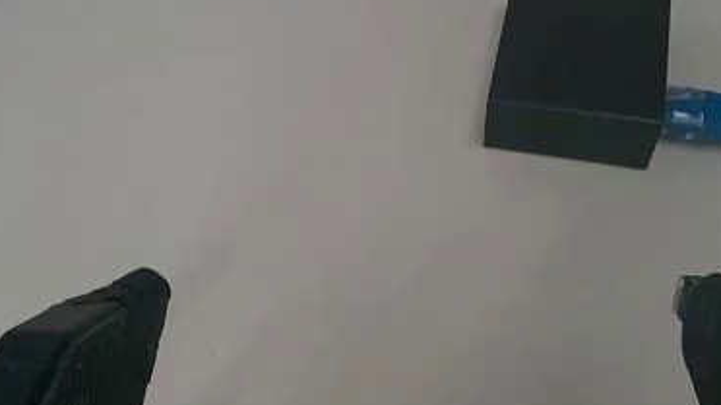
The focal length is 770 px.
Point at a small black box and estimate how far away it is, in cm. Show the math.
Pixel: (578, 88)
Edges: (499, 54), (664, 75)
Size in pixels = sqrt((664 - 499)^2 + (75 - 54)^2) = 166 px
Actual size: about 4.2 cm
Depth = focal length * actual size / size in pixels = 770 * 4.2 / 166 = 19.5 cm
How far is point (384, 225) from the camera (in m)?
0.20
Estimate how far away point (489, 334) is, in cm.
17.7
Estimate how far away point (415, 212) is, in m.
0.20
